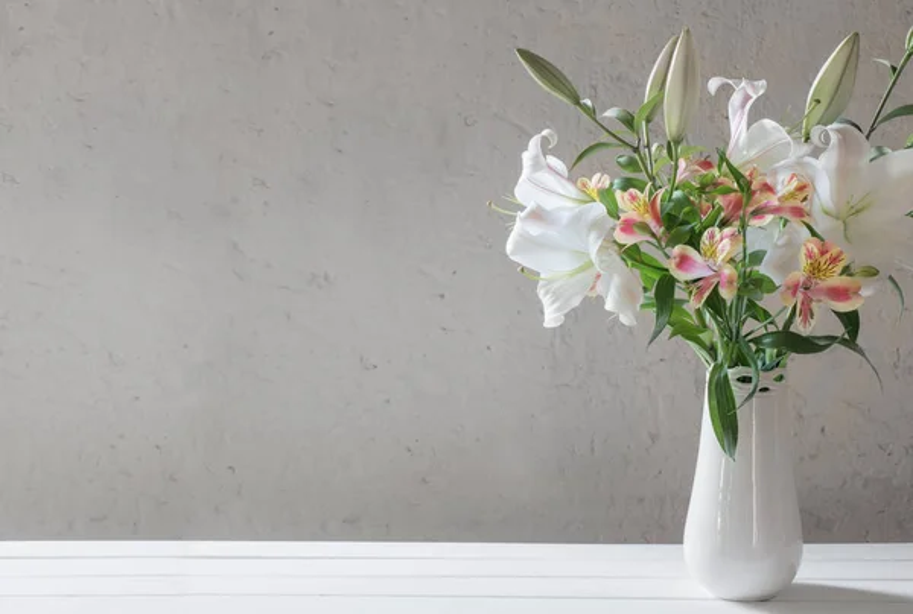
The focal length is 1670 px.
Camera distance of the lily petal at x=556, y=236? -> Approximately 171 cm
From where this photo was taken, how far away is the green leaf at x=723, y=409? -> Approximately 172 cm
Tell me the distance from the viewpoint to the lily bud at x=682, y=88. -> Approximately 169 cm
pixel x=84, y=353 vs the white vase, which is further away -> Pixel x=84, y=353
